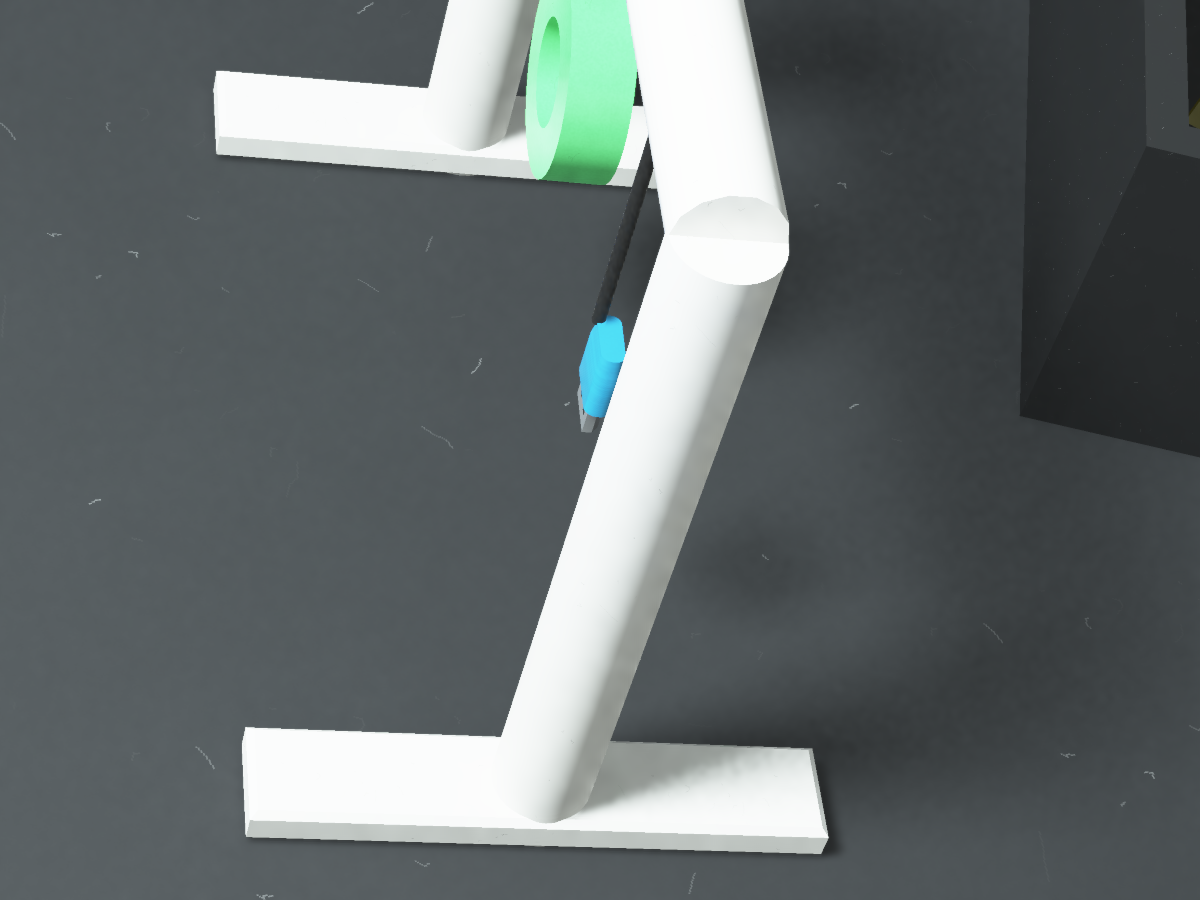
<question>How far does the camera sit from the plug at pixel (600,371) (centimeters)? Answer in a sentence.</question>
<answer>The estimated depth of the plug at pixel (600,371) from the camera is 83.0cm.</answer>
<question>distance camera the spot at (1123,865)
Use centimeters. Tell me briefly.</question>
<answer>The scene depth at the spot at (1123,865) is 91.1cm.</answer>
<question>Is the separation between the spot at (99,34) and the camera under 72cm?</question>
<answer>no</answer>
<question>Depth reading at the spot at (1080,315) (centimeters)? Answer in a sentence.</question>
<answer>Seen from the camera, the spot at (1080,315) lies at a depth of 98.5cm.</answer>
<question>Hey, which is nearer the camera, the spot at (706,127) or the spot at (76,333)? Answer in a sentence.</question>
<answer>Of the spot at (706,127) and the spot at (76,333), the shallower in depth is the spot at (706,127).</answer>
<question>what depth is the spot at (131,143) at
Use centimeters. Tell me briefly.</question>
<answer>The spot at (131,143) lies at roughly 101.5cm from the camera.</answer>
<question>From this vantage point, how far off is the spot at (99,204) (centimeters)? Answer in a sentence.</question>
<answer>The z-distance from the camera to the spot at (99,204) is 99.5cm.</answer>
<question>Find the distance between the plug at pixel (600,371) and the spot at (706,127). Use centimeters. Answer in a sentence.</question>
<answer>Measured point to point, the plug at pixel (600,371) and the spot at (706,127) are 12.3cm apart.</answer>
